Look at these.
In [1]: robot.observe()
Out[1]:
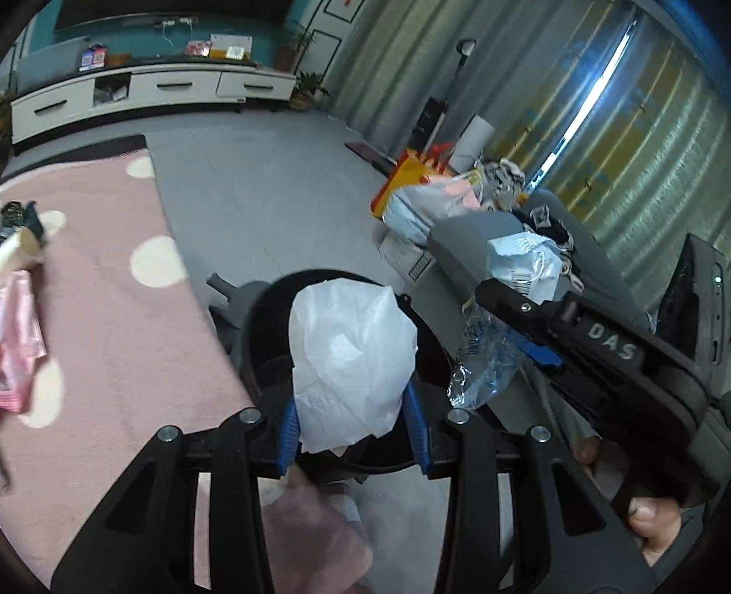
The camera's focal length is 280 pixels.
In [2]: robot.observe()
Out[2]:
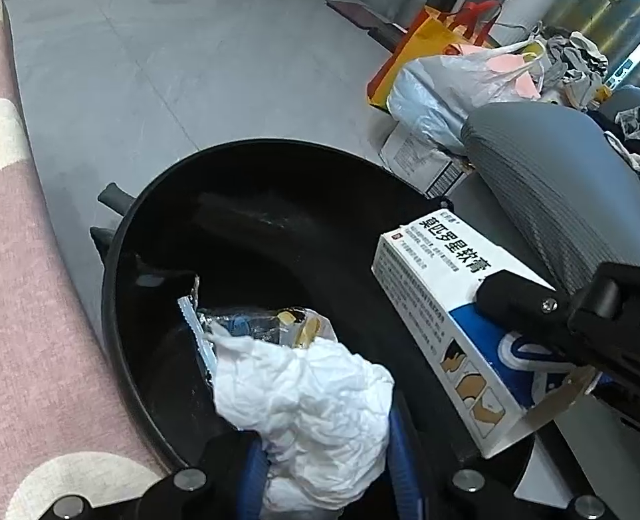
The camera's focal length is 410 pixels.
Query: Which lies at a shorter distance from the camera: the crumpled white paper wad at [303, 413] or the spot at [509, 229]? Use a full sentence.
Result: Between the crumpled white paper wad at [303, 413] and the spot at [509, 229], the one more in the foreground is the crumpled white paper wad at [303, 413].
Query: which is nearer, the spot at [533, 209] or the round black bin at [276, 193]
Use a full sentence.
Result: Of the spot at [533, 209] and the round black bin at [276, 193], nearest the camera position is the round black bin at [276, 193].
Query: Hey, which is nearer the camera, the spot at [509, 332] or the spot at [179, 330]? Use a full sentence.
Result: Between the spot at [179, 330] and the spot at [509, 332], the nearer to the camera turns out to be the spot at [509, 332].
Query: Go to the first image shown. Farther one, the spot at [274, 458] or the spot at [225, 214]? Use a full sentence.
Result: Between the spot at [274, 458] and the spot at [225, 214], the object deeper in the scene is the spot at [225, 214].
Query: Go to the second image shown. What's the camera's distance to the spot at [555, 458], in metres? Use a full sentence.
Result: The spot at [555, 458] is at a depth of 0.664m.
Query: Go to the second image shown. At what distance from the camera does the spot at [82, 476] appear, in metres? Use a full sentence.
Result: The distance between the camera and the spot at [82, 476] comes out to 0.102m.
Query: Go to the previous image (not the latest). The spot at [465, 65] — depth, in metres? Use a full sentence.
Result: Measured from the camera, the spot at [465, 65] is 1.289m away.
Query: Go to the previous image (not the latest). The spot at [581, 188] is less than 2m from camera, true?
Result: Yep
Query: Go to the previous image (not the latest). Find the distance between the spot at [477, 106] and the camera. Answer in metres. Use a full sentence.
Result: The spot at [477, 106] sits 1.383m from the camera.
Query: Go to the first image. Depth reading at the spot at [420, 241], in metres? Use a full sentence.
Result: The image puts the spot at [420, 241] at a depth of 0.949m.
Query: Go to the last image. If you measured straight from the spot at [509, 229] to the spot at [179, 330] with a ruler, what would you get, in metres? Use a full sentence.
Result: Between the spot at [509, 229] and the spot at [179, 330], the distance is 0.527m.
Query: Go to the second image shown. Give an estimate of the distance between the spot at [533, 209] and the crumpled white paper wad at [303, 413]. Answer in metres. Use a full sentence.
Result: Measured in 3D, the distance from the spot at [533, 209] to the crumpled white paper wad at [303, 413] is 0.525m.
